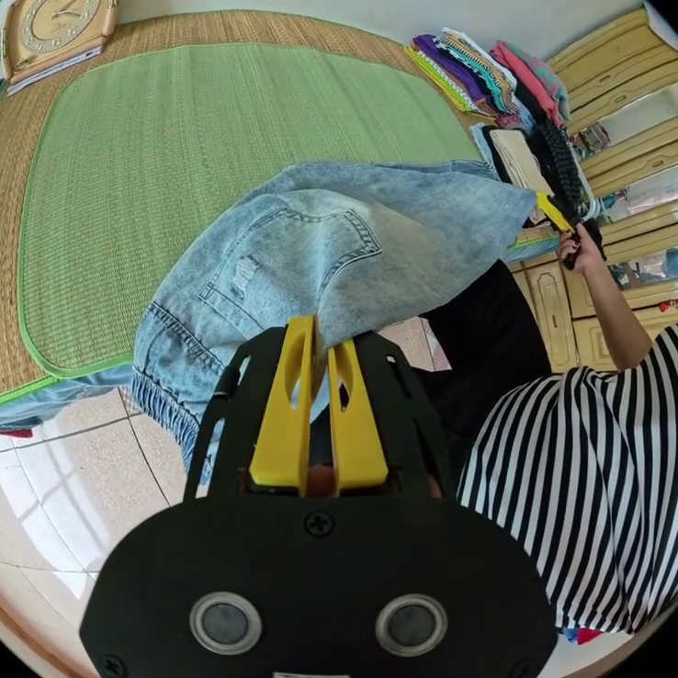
What is the distance between the spot at pixel x=375, y=423 and the bed at x=177, y=140, measured point to point (cm)? Use a full sentence.
The segment joining the spot at pixel x=375, y=423 and the bed at x=177, y=140 has a length of 50.4 centimeters.
Identify the one closer to the camera: the bed at x=177, y=140 or the spot at pixel x=133, y=410. Use a full sentence.
Of the two, the bed at x=177, y=140 and the spot at pixel x=133, y=410, the one nearest the camera is the bed at x=177, y=140.
Tell me the distance from the viewpoint to the spot at pixel x=542, y=313. Measure in cm. Use a full sentence.
The distance between the lens and the spot at pixel x=542, y=313 is 149.3 centimeters.
Quick one: the spot at pixel x=375, y=423 nearer the lens than the spot at pixel x=113, y=318?
Yes
Please report the distance between the lens and the spot at pixel x=514, y=331. Measure in cm. Use a full sentence.
The z-distance from the camera to the spot at pixel x=514, y=331 is 49.9 centimeters.
Estimate the distance from the camera to the spot at pixel x=169, y=170. Measure in cm. Use a full sentence.
The range from the camera to the spot at pixel x=169, y=170 is 29.4 centimeters.
How far off is the spot at pixel x=113, y=318 from the spot at pixel x=542, y=313 (cm)? Use a full sentence.
The Euclidean distance from the spot at pixel x=542, y=313 to the spot at pixel x=113, y=318 measures 213.3 centimeters.
Please verify whether the lens is less than 10 centimeters from the spot at pixel x=387, y=452.
Yes
